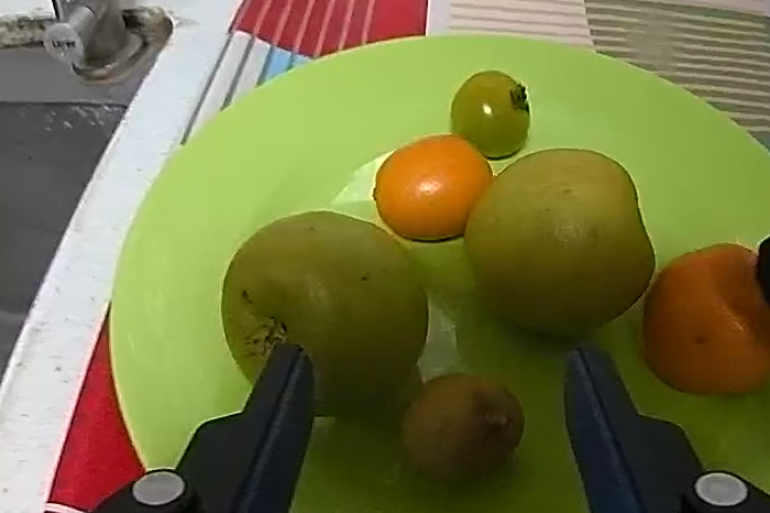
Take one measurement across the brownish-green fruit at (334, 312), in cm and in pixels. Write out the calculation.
True size ≈ 4.9 cm
Endpoints: (231, 261), (418, 354)
Size in pixels = sqrt((418 - 231)^2 + (354 - 261)^2) = 209 px
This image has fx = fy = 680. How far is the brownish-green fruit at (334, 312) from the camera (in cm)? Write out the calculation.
Distance from the camera = focal length * true size / size in pixels = 680 * 4.9 / 209 = 15.9 cm
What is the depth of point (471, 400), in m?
0.147
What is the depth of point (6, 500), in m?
0.141
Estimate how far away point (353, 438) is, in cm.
16.2
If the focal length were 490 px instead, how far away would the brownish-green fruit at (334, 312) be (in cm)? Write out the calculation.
Distance from the camera = focal length * true size / size in pixels = 490 * 4.9 / 209 = 11.5 cm
